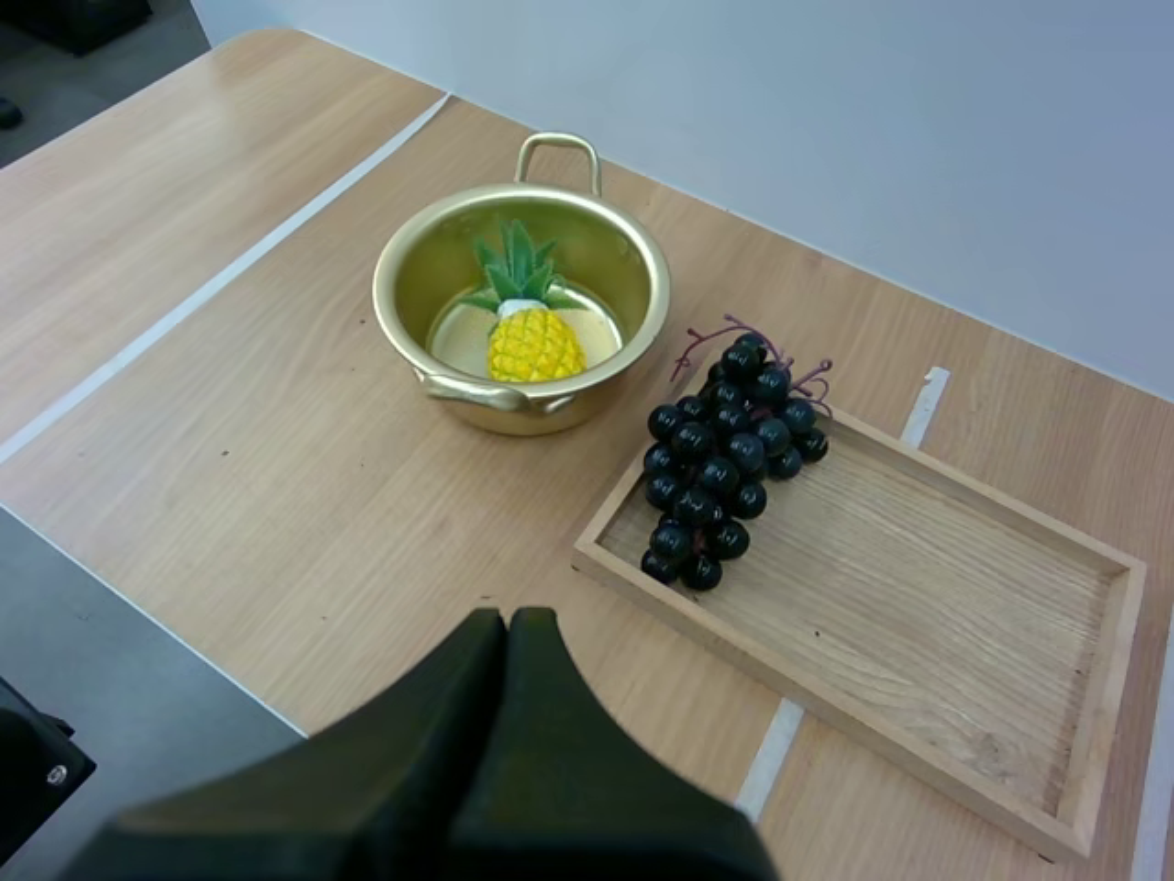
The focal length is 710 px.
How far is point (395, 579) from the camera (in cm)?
37.7
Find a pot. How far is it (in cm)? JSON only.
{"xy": [609, 257], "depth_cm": 44.2}
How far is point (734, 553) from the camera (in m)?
0.354
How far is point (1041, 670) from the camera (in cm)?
35.7
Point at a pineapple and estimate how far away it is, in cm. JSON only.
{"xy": [536, 347], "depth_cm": 39.2}
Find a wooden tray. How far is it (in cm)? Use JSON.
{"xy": [936, 615], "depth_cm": 36.9}
